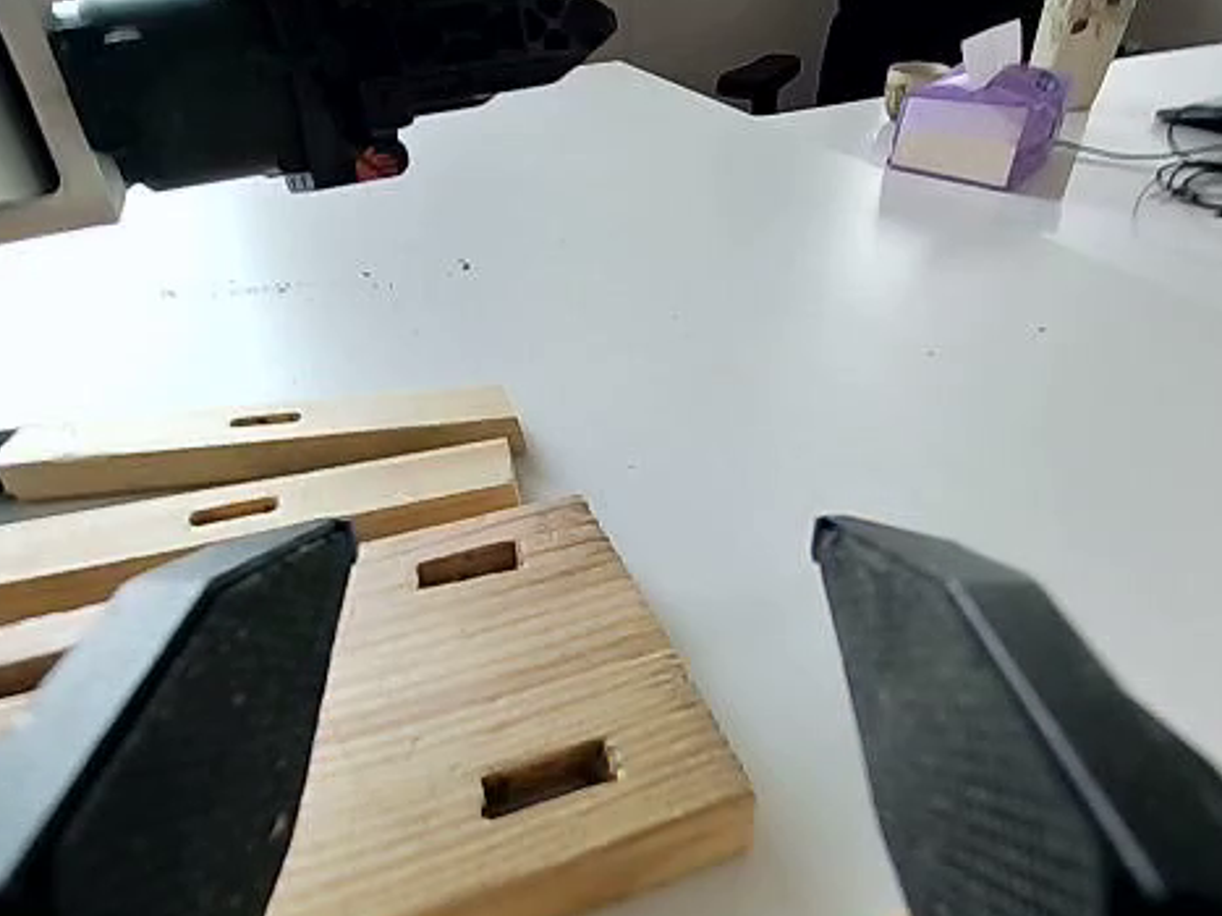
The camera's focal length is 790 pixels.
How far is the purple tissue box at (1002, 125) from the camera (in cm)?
59.9
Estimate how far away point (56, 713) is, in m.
0.063
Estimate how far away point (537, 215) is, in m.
0.571
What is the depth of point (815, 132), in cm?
71.3
